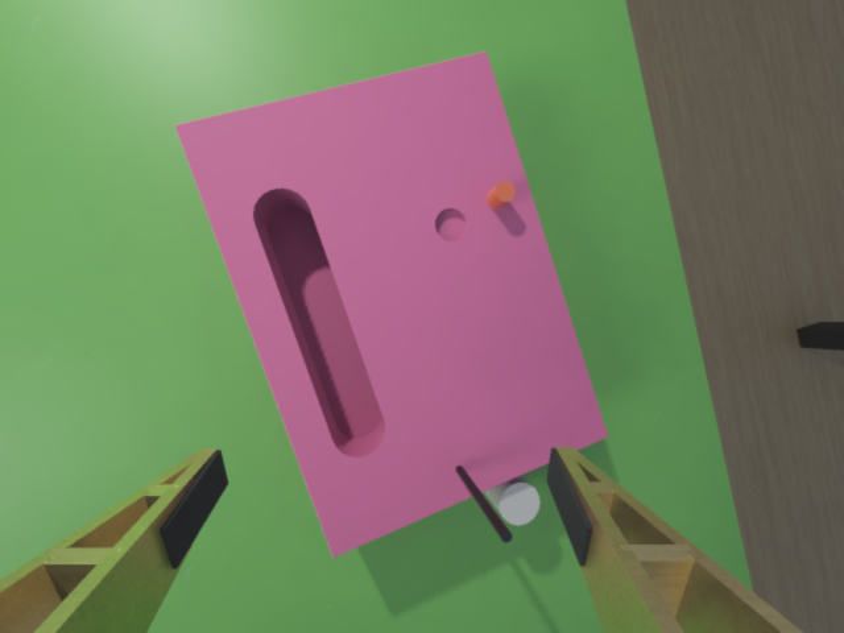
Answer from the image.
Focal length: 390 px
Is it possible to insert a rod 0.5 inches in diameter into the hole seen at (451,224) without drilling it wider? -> Yes
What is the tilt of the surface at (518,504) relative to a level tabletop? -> 0 deg
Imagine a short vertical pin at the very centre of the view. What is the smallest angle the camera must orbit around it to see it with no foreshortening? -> 80 deg
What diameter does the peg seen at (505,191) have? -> 0.4 inches
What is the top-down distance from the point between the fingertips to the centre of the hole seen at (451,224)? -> 3.8 inches
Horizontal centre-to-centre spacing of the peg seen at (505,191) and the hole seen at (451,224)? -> 1.1 inches
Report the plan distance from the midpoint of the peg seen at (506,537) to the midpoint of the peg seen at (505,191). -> 5.6 inches
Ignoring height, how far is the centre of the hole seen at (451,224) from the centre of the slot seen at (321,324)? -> 3.3 inches
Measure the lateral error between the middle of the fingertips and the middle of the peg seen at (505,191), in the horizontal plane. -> 4.8 inches
